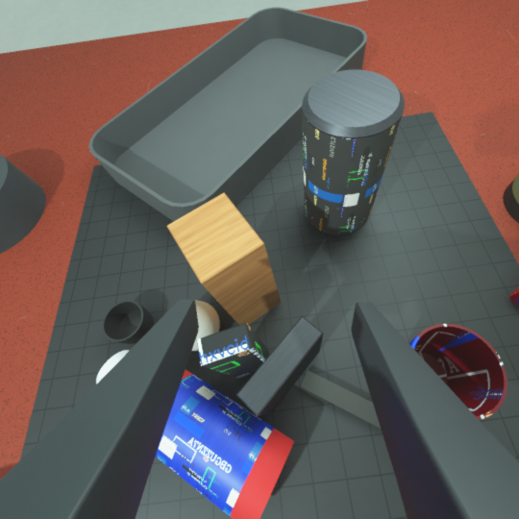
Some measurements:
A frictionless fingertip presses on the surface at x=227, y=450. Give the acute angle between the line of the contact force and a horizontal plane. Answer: 77 deg
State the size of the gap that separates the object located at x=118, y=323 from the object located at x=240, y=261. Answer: 0.06 meters
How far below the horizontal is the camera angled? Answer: 62 deg
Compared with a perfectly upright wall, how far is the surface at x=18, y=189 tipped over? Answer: 0 deg
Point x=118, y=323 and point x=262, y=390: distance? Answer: 0.17 meters
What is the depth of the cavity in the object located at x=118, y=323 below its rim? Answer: 0.02 meters
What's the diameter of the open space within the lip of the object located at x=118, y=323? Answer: 0.03 meters
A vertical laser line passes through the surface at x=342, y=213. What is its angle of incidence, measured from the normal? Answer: 90 deg
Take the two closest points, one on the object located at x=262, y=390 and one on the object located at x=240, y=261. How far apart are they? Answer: 0.04 meters
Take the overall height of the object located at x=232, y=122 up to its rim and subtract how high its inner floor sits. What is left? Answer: 0.04 meters
